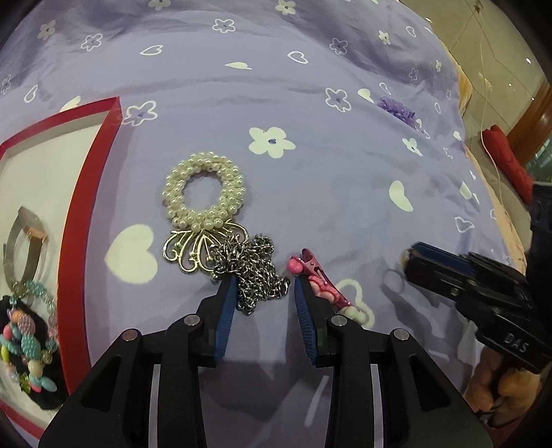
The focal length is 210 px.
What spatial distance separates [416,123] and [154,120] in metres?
0.41

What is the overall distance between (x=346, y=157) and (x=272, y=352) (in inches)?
7.20

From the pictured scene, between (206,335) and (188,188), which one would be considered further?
(188,188)

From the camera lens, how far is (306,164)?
0.578ft

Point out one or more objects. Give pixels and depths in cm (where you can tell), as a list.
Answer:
- metal bangle [21,241]
- pearl scrunchie [204,193]: 13.9 cm
- purple fabric flower [397,109]: 27.1 cm
- pink hair clip [317,276]: 12.0 cm
- red-rimmed tray [86,207]: 10.5 cm
- gold filigree brooch [193,246]: 11.9 cm

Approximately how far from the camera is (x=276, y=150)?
176 millimetres

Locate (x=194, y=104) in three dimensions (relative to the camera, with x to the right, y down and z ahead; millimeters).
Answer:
(-73, -126, 183)

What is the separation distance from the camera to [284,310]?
11.5 cm

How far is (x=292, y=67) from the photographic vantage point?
0.863ft

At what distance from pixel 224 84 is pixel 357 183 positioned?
184 mm

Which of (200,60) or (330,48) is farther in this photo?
(330,48)

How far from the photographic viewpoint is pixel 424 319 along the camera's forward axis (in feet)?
0.41

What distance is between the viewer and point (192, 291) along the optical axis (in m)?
0.11

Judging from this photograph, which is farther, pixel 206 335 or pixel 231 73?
pixel 231 73

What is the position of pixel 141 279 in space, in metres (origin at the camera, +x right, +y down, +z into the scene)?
(-0.071, 0.030, 0.105)

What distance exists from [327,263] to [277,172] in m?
0.08

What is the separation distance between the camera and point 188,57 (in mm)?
211

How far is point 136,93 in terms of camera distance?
178 millimetres
